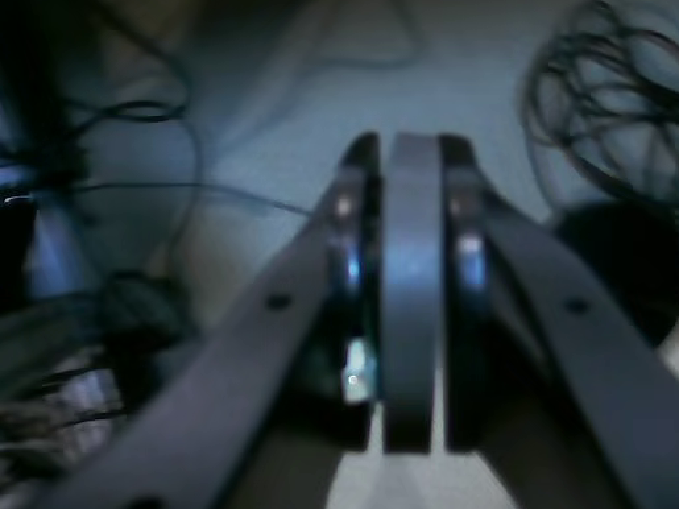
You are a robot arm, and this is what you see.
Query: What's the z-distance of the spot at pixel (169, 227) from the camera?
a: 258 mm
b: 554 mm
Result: b
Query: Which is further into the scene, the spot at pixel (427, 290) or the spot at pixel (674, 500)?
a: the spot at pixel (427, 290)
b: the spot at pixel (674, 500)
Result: a
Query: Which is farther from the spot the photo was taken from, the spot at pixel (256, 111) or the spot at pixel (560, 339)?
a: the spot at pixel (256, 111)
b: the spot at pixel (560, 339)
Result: a
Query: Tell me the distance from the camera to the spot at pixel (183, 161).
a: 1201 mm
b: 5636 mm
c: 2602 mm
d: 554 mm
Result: d
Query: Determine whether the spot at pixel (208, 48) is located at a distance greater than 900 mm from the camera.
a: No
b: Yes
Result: a
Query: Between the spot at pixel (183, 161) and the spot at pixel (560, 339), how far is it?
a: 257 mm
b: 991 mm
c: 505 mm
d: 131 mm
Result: c
